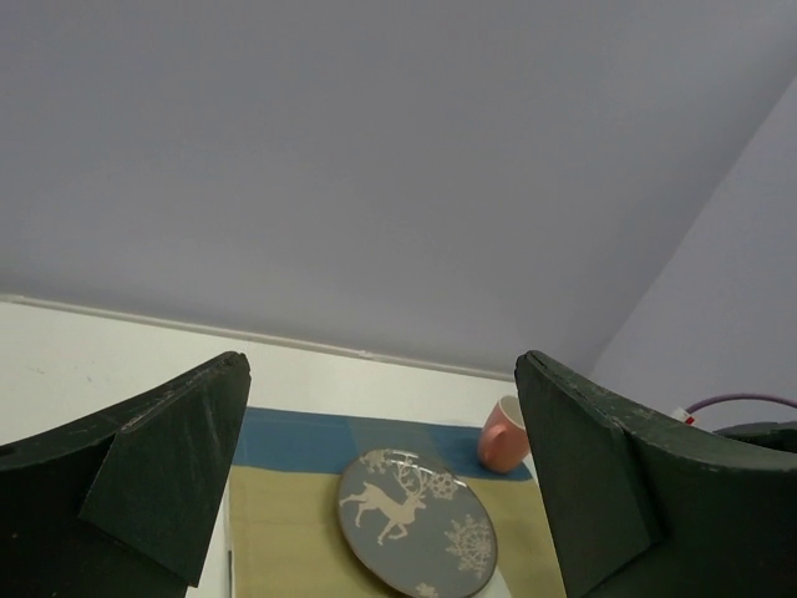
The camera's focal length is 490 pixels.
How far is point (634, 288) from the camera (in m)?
1.025
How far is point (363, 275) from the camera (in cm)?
82.7
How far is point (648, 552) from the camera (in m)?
0.074
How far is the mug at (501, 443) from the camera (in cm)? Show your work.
Physical size ≈ 10.5 cm
Endpoints: (493, 407), (509, 472)
Size in the image = √((509 − 493)² + (472 − 407)²) = 67 px
Distance = focal length × physical size / size in the image = 490 × 10.5 / 67 = 76.8 cm
